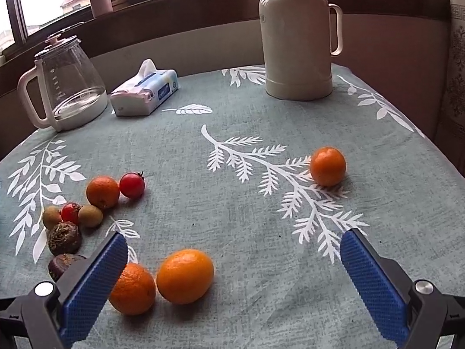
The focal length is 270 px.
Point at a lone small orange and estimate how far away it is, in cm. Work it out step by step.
Position in the image: (327, 165)
Edge pixels: (318, 148), (337, 185)
Size in pixels = √((337 - 318)² + (185 - 148)²) = 42 px
Actual size ≈ 4.1 cm
Distance = focal length · actual size / size in pixels = 270 · 4.1 / 42 = 26.4 cm
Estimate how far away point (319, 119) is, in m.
0.363
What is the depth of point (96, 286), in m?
0.079
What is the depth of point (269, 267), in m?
0.195
